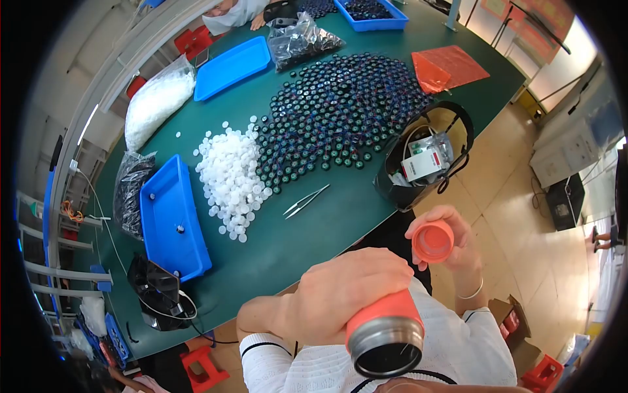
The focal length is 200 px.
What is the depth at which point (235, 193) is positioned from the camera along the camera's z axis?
0.451 metres

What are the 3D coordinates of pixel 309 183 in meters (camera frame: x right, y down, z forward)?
(-0.037, -0.023, 0.467)

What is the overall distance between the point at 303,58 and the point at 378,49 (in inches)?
10.12

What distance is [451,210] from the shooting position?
0.205 meters

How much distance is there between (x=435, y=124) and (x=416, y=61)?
1.002 ft

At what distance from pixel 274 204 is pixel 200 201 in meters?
0.230

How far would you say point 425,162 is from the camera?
0.311m

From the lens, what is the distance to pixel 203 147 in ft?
1.744

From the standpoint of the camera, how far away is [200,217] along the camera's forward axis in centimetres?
47.6

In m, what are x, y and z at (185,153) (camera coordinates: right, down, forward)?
(-0.476, -0.138, 0.550)

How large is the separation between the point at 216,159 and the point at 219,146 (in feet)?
0.147

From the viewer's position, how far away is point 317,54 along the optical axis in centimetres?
55.4

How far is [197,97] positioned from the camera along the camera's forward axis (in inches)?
22.76

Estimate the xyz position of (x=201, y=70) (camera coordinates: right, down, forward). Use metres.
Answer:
(-0.555, -0.555, 0.644)

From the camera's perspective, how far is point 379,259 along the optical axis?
142 millimetres

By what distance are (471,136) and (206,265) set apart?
2.102 feet

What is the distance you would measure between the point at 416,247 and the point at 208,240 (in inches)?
19.18

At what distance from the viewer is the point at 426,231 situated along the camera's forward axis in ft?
0.721
